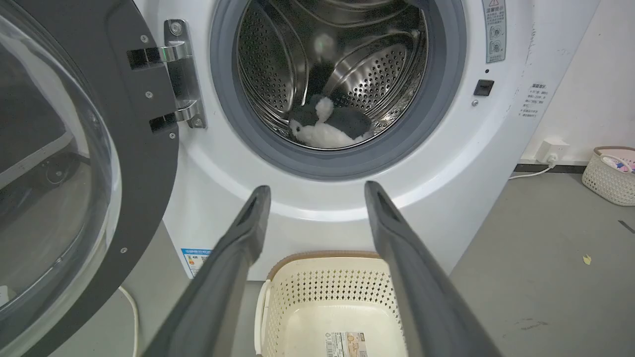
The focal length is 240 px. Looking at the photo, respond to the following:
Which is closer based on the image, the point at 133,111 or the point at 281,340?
the point at 133,111

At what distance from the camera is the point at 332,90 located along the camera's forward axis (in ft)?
2.291

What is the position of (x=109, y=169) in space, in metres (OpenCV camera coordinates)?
(-0.207, -0.004, 0.239)

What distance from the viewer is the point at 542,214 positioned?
0.815 meters

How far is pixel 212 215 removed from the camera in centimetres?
44.1

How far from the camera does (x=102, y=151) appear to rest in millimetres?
239

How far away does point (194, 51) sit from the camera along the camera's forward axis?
0.309 m

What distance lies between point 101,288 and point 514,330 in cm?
76.4

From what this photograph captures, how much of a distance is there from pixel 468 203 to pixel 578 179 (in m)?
1.062

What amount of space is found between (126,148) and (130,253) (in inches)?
5.51

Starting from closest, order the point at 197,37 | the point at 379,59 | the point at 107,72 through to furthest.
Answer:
the point at 107,72
the point at 197,37
the point at 379,59

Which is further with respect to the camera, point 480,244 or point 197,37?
point 480,244

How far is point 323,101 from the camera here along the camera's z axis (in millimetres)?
523

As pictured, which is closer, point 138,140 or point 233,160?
point 138,140

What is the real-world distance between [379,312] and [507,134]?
43.6 cm

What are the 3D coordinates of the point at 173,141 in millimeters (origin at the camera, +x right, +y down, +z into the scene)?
(-183, -41, 311)

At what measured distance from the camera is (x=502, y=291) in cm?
58.7

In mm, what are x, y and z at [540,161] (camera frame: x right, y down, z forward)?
(958, -49, 984)

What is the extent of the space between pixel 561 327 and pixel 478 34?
67.6 centimetres

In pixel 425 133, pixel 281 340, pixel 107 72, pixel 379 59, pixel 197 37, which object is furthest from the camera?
pixel 379 59

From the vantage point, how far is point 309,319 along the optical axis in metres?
0.516

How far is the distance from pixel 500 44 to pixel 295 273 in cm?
50.3

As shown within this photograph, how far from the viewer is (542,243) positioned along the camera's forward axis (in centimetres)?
71.4
